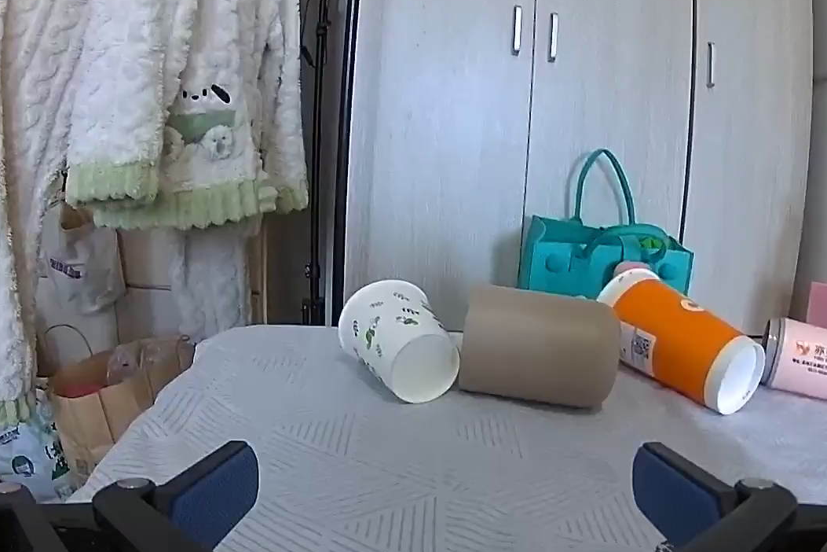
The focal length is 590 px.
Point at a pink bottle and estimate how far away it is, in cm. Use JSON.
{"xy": [817, 362], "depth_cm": 40.6}
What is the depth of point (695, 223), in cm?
113.1
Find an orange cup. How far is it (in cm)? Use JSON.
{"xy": [674, 340], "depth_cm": 40.9}
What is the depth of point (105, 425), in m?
0.85
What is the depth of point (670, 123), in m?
1.07
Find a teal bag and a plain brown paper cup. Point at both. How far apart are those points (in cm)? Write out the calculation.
Teal bag: pixel (569, 259), depth ≈ 91.9 cm
Plain brown paper cup: pixel (543, 347), depth ≈ 36.8 cm
Gap across the image ≈ 17.7 cm
Depth gap = 91.9 - 36.8 = 55.1 cm
Straight-line distance = √(gap across the image² + depth gap²) = √(17.7² + 55.1²) = 57.9 cm
